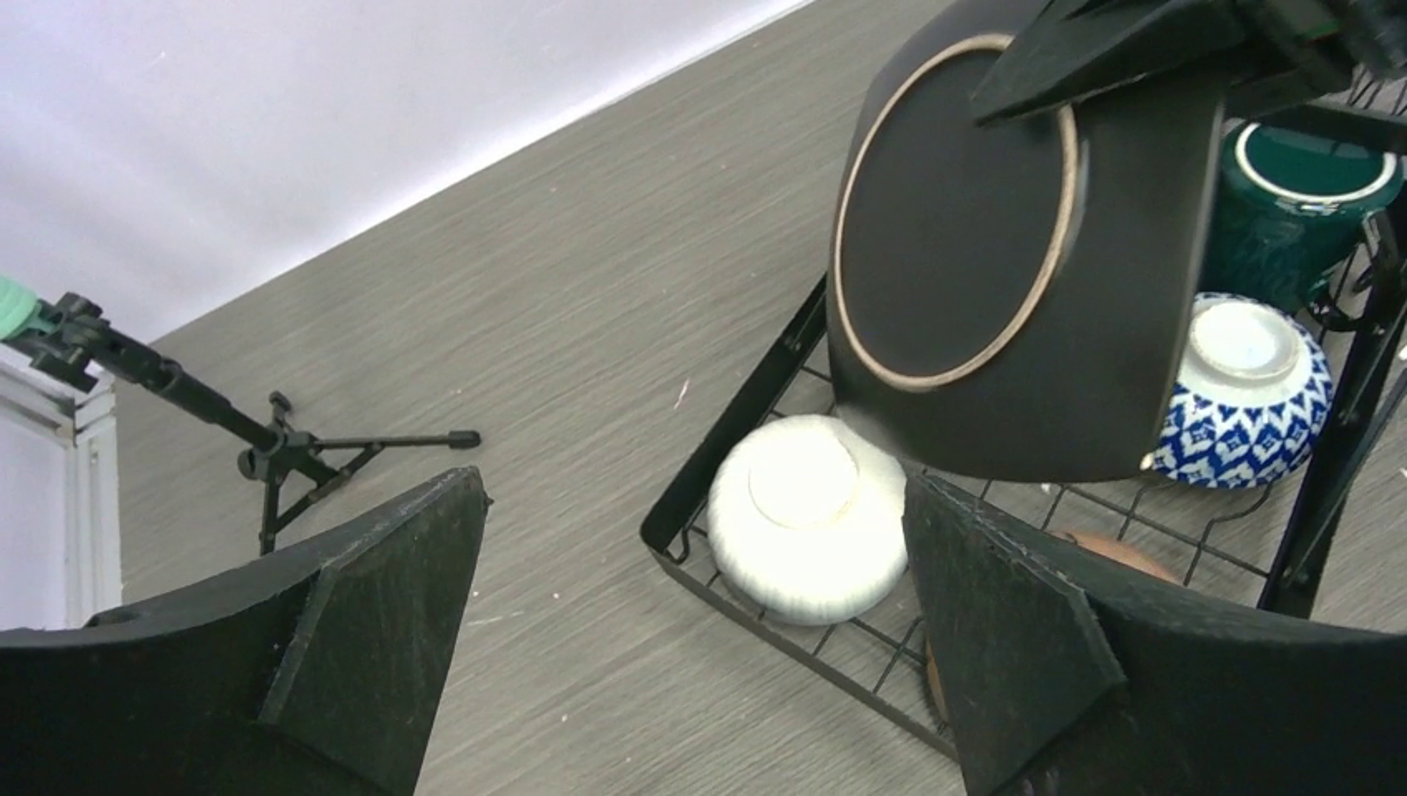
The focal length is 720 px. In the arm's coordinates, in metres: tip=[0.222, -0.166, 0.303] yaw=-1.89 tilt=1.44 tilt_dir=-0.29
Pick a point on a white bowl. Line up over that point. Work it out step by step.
White bowl: pixel (808, 485)
Going straight down, the gripper lands at: (796, 712)
Offset right in the picture ≈ 0.020 m
Offset up in the picture ≈ 0.091 m
Picture right, in the arm's axes = (cos(yaw), sin(yaw)) = (cos(-1.89), sin(-1.89)) = (-0.314, -0.949)
Picture up, in the arm's axes = (-sin(yaw), cos(yaw)) = (0.949, -0.314)
Move = offset right · picture right + offset up · picture up = 0.020 · (-0.314, -0.949) + 0.091 · (0.949, -0.314) = (0.080, -0.048) m
Goal = tip + move = (0.222, -0.166) + (0.080, -0.048) = (0.302, -0.214) m
Distance to move = √(0.080² + (-0.048)²) = 0.093 m
Lined up to begin with (within 0.02 m)? 0.093 ≥ 0.02, so no
